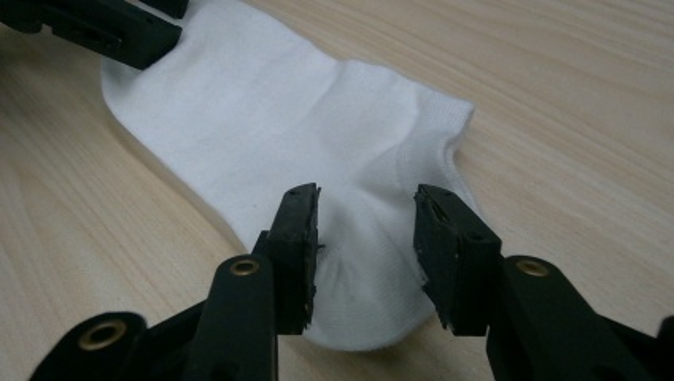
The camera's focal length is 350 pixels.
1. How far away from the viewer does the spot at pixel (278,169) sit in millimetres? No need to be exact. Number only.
116
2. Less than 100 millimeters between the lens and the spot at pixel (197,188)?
Nope.
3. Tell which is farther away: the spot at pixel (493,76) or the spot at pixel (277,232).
spot at pixel (493,76)
